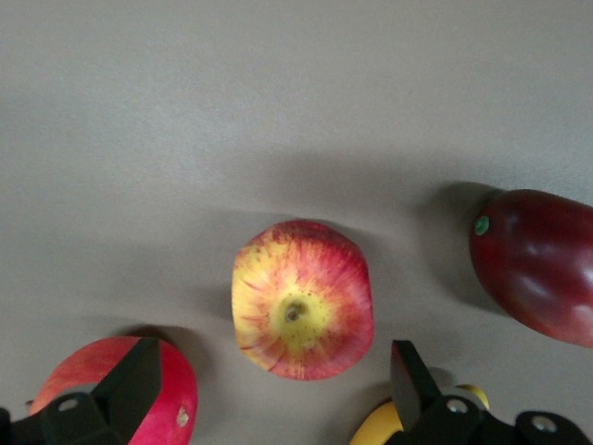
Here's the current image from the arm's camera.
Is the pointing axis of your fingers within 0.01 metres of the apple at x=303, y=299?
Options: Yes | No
No
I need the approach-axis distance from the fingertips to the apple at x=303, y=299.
0.5 centimetres.
